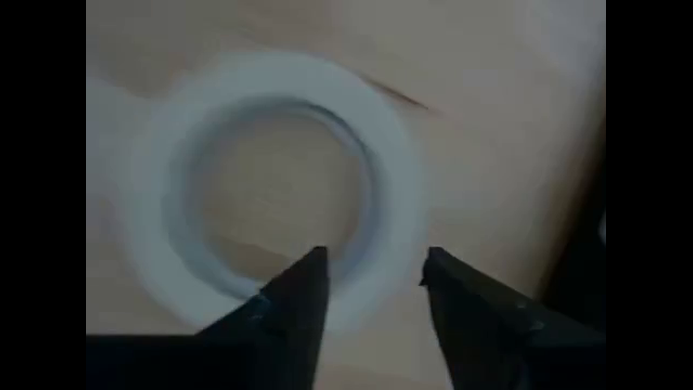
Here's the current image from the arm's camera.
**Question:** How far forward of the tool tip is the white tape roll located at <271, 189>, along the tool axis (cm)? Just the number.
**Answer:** 4.7

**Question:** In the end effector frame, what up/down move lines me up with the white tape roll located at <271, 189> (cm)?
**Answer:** up 0.6

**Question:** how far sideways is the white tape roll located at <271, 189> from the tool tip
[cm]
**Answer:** left 4.2

